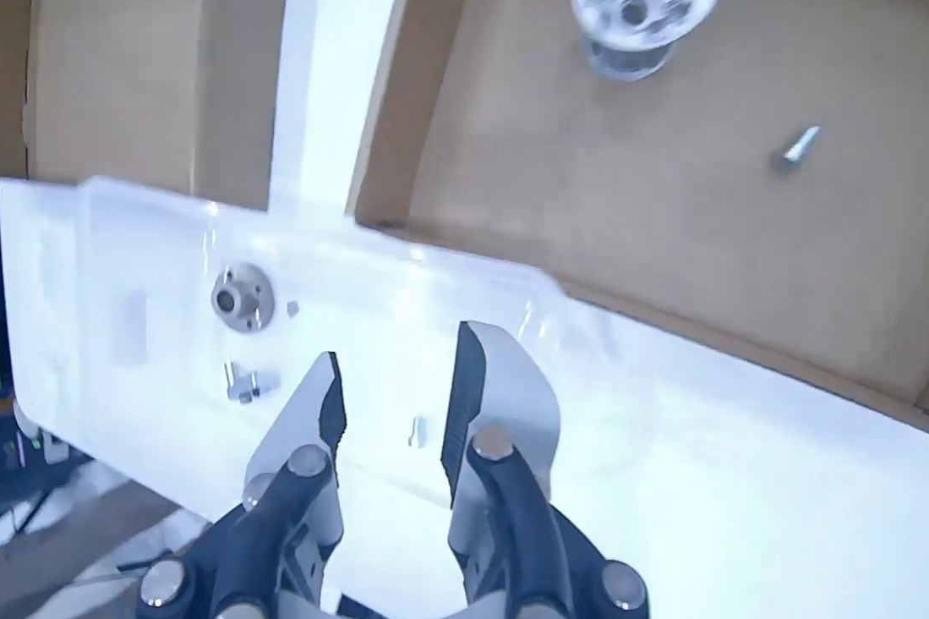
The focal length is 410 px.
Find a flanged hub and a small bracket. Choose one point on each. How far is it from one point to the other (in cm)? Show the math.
Flanged hub: pixel (243, 299), depth ≈ 31.7 cm
Small bracket: pixel (251, 382), depth ≈ 34.0 cm
Gap across the image ≈ 6.7 cm
Depth gap = 34.0 - 31.7 = 2.3 cm
Total distance = sqrt(gap across the image^2 + depth gap^2) = sqrt(6.7^2 + 2.3^2) = 7.1 cm
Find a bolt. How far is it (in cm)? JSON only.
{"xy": [798, 143], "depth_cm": 19.1}
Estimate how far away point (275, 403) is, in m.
0.35
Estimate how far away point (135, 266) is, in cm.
37.5
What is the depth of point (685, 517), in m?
0.25
